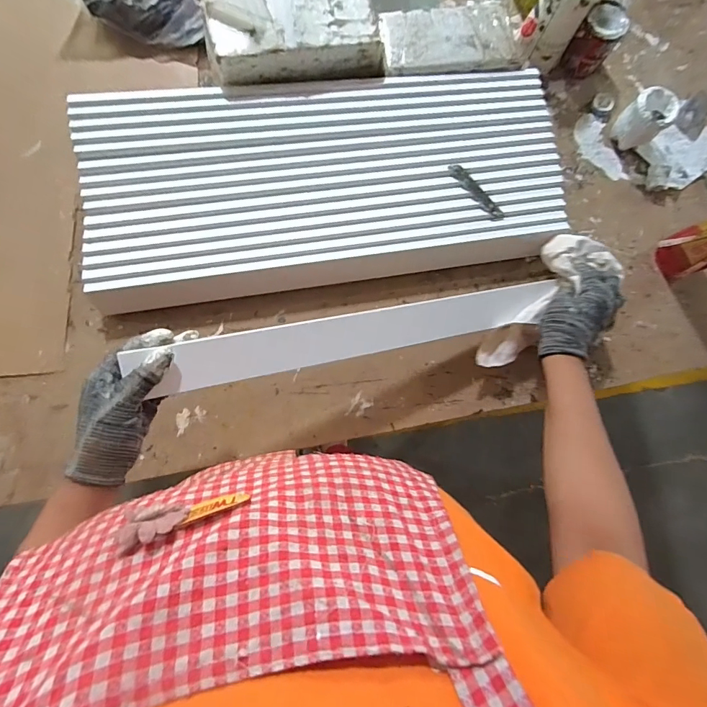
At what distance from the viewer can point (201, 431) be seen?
55.1cm

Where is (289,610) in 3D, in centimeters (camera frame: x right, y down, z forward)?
(-2.7, 10.9, 17.5)

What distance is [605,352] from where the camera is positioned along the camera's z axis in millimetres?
643

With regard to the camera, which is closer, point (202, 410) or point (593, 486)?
point (593, 486)

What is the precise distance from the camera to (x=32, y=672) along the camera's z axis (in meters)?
0.163

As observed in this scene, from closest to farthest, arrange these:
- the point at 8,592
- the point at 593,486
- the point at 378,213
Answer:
the point at 8,592
the point at 593,486
the point at 378,213

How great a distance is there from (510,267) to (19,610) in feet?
2.147

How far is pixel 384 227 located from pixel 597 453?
39.2cm

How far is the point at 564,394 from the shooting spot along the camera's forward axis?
1.607ft

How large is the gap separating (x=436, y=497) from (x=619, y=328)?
55.7 centimetres

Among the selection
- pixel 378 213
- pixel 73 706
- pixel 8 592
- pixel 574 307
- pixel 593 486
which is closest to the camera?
pixel 73 706

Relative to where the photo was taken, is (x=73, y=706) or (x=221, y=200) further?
(x=221, y=200)

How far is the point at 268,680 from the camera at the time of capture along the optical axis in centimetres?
16.2

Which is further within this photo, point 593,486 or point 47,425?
point 47,425

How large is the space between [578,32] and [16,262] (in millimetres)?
880

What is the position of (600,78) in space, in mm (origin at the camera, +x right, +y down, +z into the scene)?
(411, -459, 697)

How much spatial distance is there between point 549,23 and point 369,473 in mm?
718

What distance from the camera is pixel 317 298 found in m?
0.605

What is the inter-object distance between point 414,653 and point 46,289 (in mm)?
608

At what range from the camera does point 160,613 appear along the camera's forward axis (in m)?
0.174

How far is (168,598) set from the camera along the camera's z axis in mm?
177

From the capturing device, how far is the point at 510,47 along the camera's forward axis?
621 millimetres

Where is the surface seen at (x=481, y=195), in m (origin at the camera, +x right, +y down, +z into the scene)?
(0.182, -0.225, 0.593)
